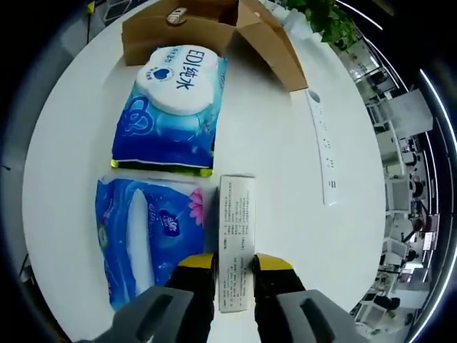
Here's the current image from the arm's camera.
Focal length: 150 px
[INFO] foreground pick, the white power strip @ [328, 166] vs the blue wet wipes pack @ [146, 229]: The blue wet wipes pack
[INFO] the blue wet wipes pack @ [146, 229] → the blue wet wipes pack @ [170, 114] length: 84 millimeters
